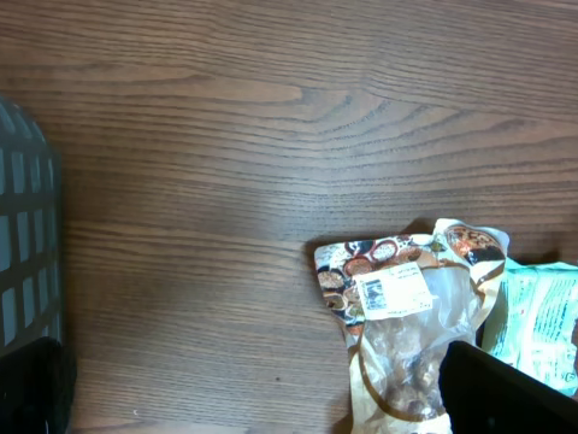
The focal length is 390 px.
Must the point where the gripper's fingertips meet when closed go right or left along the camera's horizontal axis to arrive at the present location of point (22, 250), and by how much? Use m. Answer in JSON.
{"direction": "left", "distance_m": 0.136}

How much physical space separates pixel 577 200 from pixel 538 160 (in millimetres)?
50

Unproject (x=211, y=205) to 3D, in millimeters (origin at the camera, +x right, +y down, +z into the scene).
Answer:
(-62, -9, 307)

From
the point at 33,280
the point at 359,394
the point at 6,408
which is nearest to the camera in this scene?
the point at 6,408

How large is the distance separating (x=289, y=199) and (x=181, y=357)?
0.516 feet

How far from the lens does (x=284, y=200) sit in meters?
0.32

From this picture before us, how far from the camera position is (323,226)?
1.055ft

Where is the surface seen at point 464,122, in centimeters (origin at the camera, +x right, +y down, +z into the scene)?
(14.2, -7.7, 33.1)

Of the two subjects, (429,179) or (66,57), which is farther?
(429,179)

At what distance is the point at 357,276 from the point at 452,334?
0.09 meters

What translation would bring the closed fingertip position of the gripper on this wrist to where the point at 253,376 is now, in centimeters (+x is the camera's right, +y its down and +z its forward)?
(-2.1, 10.0, 23.1)

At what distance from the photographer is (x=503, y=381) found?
76mm

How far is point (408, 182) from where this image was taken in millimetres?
329

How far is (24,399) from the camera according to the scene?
0.249 feet

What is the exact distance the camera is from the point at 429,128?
0.33 meters

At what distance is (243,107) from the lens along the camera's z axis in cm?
30.4

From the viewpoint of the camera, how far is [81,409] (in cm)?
30.8

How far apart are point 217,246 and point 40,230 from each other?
0.13 metres

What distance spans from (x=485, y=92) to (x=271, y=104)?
176mm

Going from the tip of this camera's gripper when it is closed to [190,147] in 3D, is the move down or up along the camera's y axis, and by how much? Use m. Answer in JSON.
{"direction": "up", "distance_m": 0.088}

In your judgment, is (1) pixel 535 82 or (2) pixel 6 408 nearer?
(2) pixel 6 408

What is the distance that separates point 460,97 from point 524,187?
94 millimetres

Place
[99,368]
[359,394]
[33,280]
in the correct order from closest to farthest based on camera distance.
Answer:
[33,280], [99,368], [359,394]

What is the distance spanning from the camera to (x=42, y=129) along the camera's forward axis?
28.3cm

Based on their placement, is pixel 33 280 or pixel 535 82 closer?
pixel 33 280

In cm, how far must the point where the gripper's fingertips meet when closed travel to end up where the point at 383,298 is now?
22.0

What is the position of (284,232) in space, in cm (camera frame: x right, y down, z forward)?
(-0.4, 1.2, 31.8)
